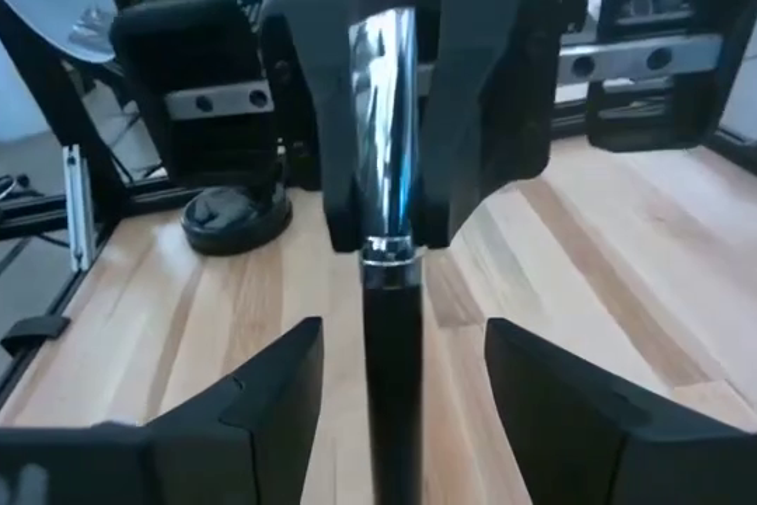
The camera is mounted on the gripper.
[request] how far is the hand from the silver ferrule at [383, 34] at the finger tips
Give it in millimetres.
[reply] 65
